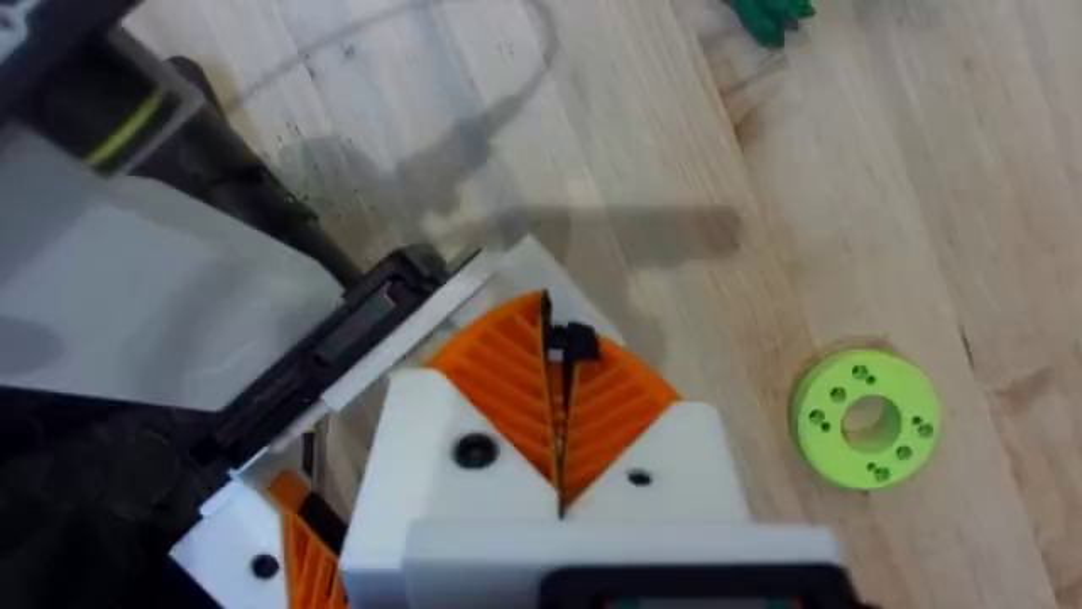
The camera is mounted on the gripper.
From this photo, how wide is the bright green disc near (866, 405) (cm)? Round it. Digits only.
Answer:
9
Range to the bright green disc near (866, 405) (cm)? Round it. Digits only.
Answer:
40
